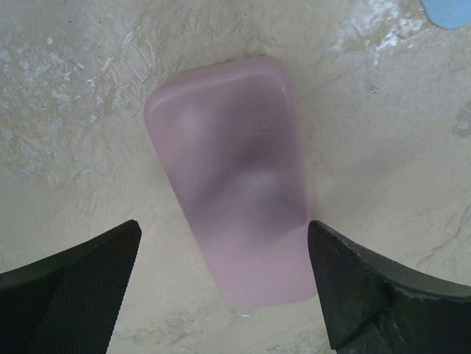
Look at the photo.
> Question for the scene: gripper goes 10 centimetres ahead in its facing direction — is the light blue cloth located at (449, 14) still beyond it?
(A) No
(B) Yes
A
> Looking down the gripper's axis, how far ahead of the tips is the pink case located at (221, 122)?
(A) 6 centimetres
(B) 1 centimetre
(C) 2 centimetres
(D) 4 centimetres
C
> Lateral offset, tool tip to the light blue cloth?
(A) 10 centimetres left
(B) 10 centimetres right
B
